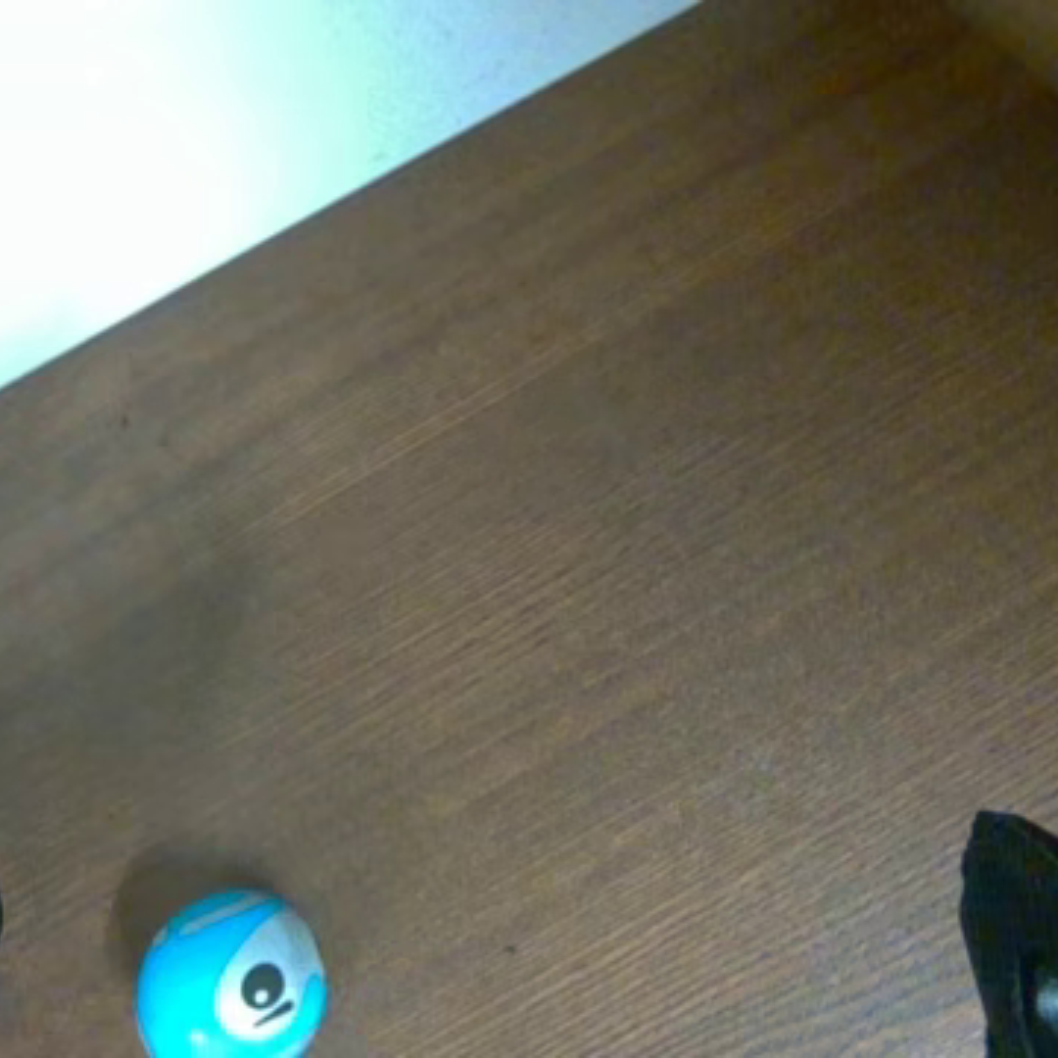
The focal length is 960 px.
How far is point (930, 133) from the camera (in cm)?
43.3
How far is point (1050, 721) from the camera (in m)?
0.323
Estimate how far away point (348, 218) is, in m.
0.471
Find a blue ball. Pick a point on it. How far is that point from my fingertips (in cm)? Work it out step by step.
Where the fingertips would meet: at (450, 875), depth ≈ 9.5 cm
Blue ball: at (236, 988), depth ≈ 28.1 cm
Ahead = object depth - fingertip depth = 28.1 - 9.5 = 18.6 cm
Right of the fingertips ≈ -6.4 cm
Down from the fingertips ≈ 10.2 cm
Total distance = sqrt(ahead^2 + right^2 + down^2) = sqrt(18.6^2 + (-6.4)^2 + 10.2^2) = 22.2 cm
